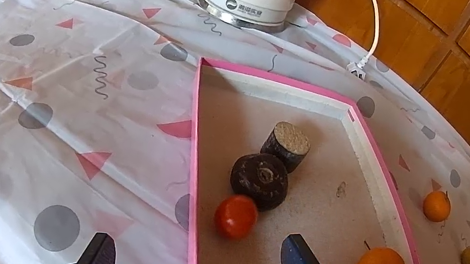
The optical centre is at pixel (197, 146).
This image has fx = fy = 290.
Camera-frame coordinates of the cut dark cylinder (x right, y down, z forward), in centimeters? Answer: 6.9, -1.6, 22.3
